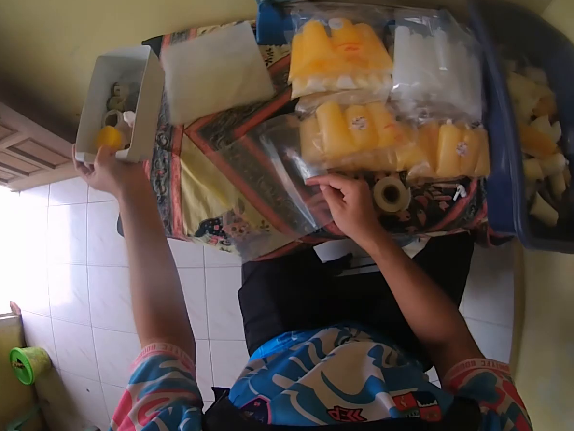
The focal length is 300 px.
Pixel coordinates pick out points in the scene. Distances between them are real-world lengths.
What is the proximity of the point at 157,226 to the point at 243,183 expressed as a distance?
0.528ft

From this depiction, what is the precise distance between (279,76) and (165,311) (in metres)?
0.450

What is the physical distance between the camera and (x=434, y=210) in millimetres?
480

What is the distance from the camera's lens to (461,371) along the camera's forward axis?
1.021 ft

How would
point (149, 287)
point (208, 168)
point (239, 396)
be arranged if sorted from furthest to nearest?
point (208, 168)
point (149, 287)
point (239, 396)

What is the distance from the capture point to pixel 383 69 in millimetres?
442

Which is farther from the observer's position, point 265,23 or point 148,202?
point 265,23

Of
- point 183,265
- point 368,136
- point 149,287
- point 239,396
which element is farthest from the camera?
point 183,265

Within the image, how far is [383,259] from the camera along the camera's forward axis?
1.387 ft

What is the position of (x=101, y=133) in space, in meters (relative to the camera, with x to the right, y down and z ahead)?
(-0.294, -0.126, 0.392)

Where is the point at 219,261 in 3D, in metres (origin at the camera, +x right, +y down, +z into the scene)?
(-0.267, 0.187, 1.163)

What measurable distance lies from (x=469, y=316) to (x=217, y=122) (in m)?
1.255

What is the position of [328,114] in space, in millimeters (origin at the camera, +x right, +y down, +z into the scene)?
(69, -161, 455)

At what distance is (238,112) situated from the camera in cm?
50.8

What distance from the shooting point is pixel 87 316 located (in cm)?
112.2

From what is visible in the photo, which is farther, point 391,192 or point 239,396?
point 391,192

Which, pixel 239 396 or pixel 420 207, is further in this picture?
pixel 420 207

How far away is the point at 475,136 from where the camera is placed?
43.7 centimetres

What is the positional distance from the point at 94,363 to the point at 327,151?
1.445 m

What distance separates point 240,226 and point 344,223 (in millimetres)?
168

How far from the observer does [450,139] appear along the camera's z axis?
44.0 centimetres

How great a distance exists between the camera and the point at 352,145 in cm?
45.2

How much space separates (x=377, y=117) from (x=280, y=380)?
0.398 meters
